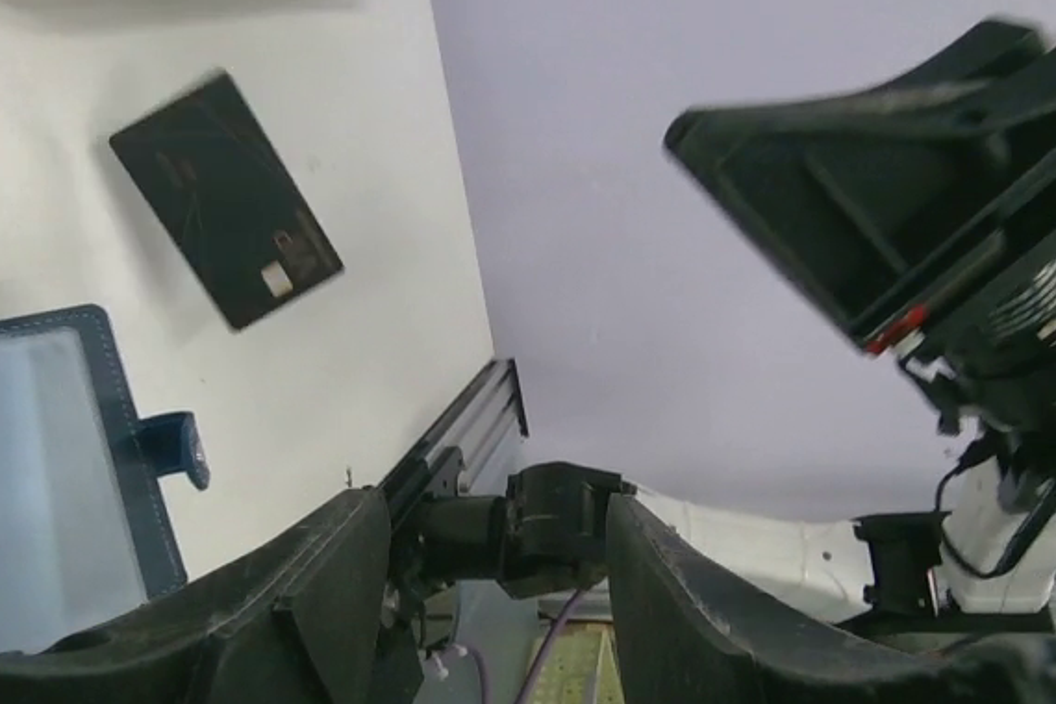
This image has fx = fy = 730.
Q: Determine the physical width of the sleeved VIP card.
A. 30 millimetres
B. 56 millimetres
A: B. 56 millimetres
